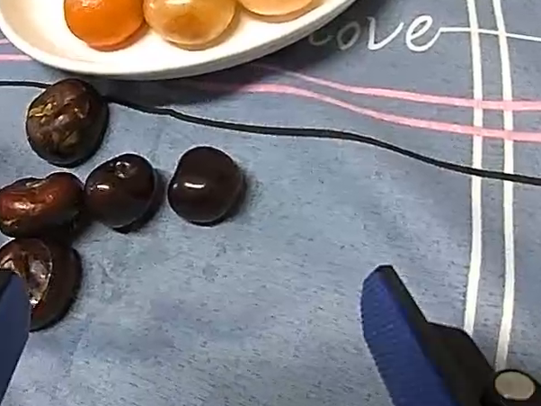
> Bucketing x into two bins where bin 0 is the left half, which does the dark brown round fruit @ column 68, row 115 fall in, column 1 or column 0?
column 0
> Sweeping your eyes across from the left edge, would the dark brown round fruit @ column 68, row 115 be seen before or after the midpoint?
before
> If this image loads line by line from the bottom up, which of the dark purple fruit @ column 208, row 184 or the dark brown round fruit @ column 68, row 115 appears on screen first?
the dark purple fruit
